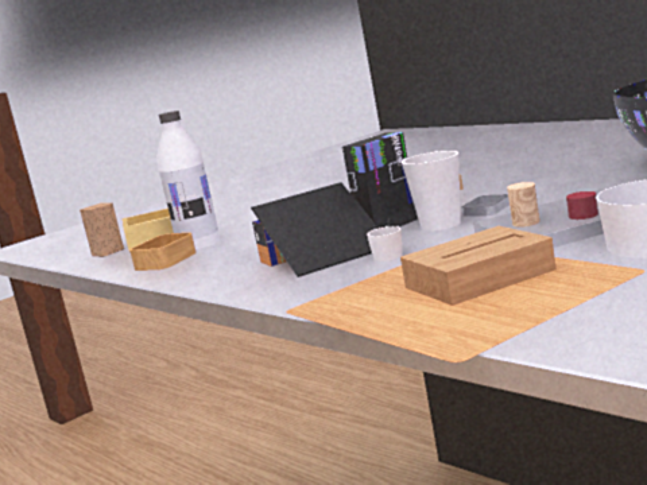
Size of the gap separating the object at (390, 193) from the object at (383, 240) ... 8.9 centimeters
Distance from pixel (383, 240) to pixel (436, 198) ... 12.4 centimeters
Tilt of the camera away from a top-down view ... 76°
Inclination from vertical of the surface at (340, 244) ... 56°
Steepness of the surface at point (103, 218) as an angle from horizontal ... 90°
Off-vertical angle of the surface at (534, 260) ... 0°
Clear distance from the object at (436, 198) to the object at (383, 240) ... 8.2 centimeters
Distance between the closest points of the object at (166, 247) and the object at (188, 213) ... 1.0 centimeters
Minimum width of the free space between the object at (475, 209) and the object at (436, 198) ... 1.5 centimeters
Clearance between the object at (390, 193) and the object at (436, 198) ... 2.0 centimeters
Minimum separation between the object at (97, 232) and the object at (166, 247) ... 11.6 centimeters
